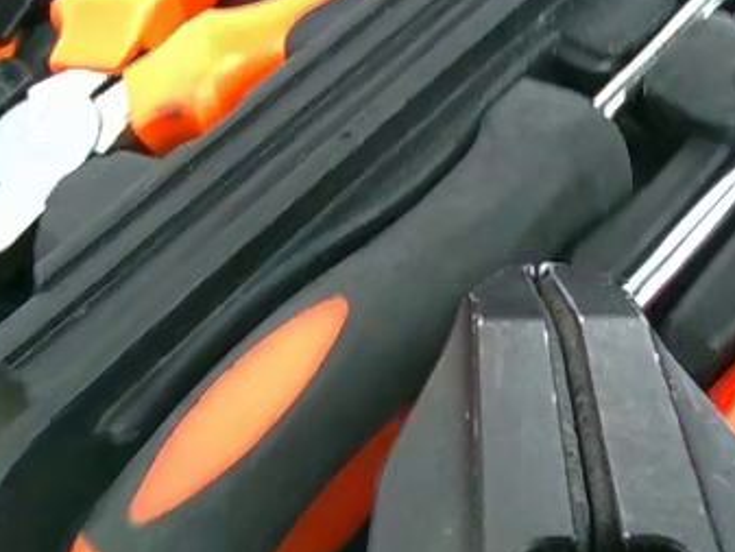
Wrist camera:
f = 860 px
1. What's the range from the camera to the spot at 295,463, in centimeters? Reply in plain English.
Measured from the camera, the spot at 295,463 is 9.6 centimeters away.
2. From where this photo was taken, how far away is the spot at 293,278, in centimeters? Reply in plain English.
The spot at 293,278 sits 11.4 centimeters from the camera.
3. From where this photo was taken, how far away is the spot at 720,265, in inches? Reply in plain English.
The spot at 720,265 sits 4.1 inches from the camera.
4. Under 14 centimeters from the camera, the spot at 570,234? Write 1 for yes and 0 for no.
1
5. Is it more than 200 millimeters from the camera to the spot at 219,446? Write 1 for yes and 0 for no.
0
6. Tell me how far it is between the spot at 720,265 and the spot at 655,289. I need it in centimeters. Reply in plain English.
The spot at 720,265 and the spot at 655,289 sit about 0.9 centimeters from each other.
